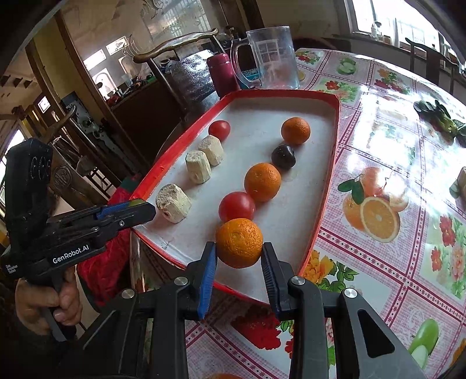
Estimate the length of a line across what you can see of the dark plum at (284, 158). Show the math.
Actual span ≈ 2.7 cm
Edge pixels: (275, 148), (292, 167)
Span in the image = √((292 - 275)² + (167 - 148)²) = 25 px
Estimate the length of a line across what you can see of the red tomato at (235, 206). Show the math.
Actual span ≈ 3.2 cm
Edge pixels: (218, 208), (254, 204)
Span in the image = √((254 - 218)² + (208 - 204)²) = 36 px
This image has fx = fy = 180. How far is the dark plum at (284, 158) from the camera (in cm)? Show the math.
Depth = focal length · actual span / span in the image = 180 · 2.7 / 25 = 19.4 cm
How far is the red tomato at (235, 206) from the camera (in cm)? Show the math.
Depth = focal length · actual span / span in the image = 180 · 3.2 / 36 = 16.0 cm
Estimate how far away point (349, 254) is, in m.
0.123
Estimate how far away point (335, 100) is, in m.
0.214
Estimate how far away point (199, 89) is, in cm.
62.3
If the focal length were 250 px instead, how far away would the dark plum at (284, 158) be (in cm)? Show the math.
Depth = focal length · actual span / span in the image = 250 · 2.7 / 25 = 27.0 cm
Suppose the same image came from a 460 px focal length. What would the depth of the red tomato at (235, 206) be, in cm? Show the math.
Depth = focal length · actual span / span in the image = 460 · 3.2 / 36 = 40.9 cm
